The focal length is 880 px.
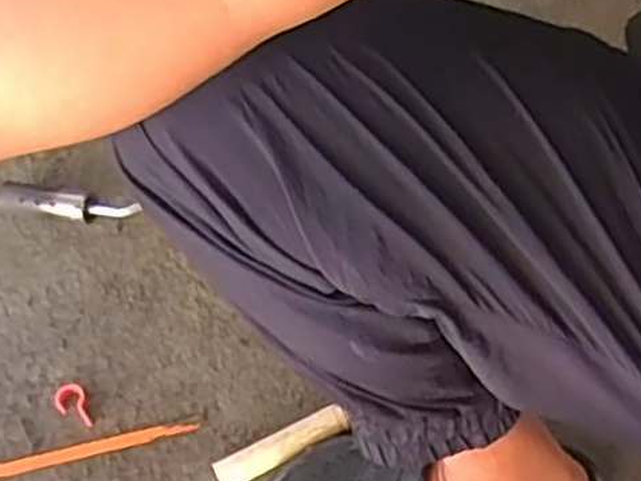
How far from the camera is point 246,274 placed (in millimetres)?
427

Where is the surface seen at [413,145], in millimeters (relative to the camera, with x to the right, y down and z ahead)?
(40, -41, 385)

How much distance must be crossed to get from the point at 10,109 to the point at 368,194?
152mm

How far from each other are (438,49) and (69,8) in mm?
175

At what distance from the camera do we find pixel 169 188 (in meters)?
0.401

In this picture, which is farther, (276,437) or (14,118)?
(276,437)

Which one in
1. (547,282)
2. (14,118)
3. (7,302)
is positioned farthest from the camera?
(7,302)

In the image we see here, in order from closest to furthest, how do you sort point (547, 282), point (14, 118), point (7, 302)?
1. point (14, 118)
2. point (547, 282)
3. point (7, 302)

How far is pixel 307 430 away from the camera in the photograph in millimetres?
760

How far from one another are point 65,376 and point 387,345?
17.32 inches

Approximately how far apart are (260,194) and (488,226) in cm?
10.5

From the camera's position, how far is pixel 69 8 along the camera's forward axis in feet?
1.030

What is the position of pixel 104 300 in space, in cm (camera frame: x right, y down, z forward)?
(-20.9, 5.8, 85.2)

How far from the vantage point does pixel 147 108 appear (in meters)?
0.347

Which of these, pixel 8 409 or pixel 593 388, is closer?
pixel 593 388

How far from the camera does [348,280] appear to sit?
1.334 feet

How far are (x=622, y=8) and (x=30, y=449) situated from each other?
0.819m

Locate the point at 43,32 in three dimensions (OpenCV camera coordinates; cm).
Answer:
(-10.1, -7.6, 32.1)

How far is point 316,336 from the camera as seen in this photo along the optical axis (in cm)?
45.8

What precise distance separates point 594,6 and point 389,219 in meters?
0.768

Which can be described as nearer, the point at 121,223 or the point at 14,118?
the point at 14,118

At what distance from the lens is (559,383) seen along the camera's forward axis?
44.0 centimetres

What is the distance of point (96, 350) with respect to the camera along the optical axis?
32.41 inches
